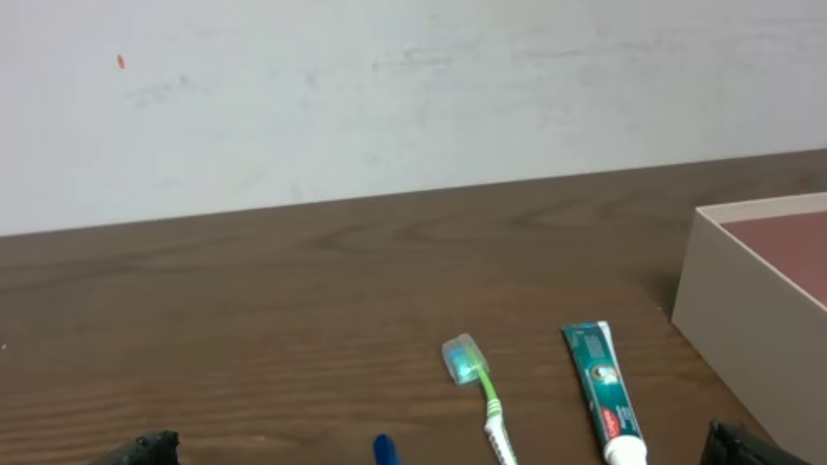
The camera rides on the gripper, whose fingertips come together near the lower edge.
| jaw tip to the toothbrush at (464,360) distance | 26.8 cm |
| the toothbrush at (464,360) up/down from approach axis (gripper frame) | 14.4 cm down |
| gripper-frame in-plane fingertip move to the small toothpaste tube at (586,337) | 10.5 cm right, 13.3 cm down |
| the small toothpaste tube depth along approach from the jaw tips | 23.7 cm |
